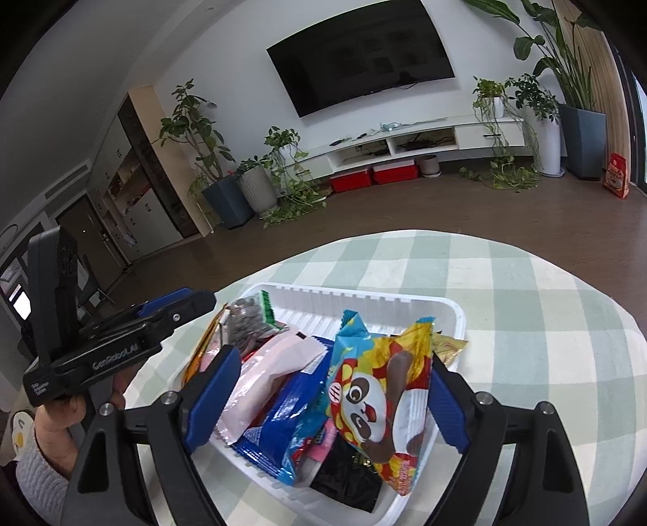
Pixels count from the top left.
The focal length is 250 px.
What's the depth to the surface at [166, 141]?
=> It's roughly 211.1 centimeters from the lens.
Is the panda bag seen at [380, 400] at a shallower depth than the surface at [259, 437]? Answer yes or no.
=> yes
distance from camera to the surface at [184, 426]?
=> Looks like 5.8 centimeters.
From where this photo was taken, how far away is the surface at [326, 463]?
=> Close to 13.3 centimeters.
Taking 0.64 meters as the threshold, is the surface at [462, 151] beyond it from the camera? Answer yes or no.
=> yes
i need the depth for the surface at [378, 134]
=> 157.9 centimeters or so.
